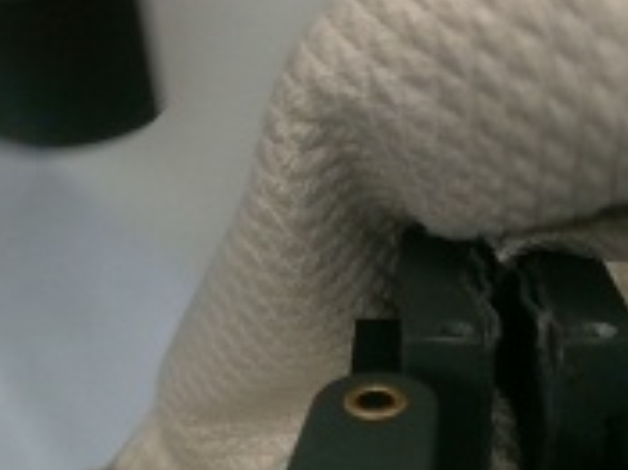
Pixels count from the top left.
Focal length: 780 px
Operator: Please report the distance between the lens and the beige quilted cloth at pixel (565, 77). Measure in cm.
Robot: 7.4 cm.
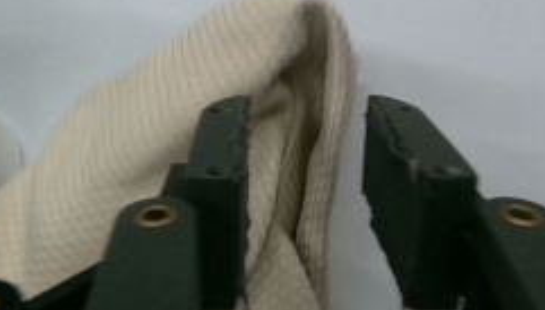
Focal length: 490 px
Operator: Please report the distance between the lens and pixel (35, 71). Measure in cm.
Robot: 22.2 cm.
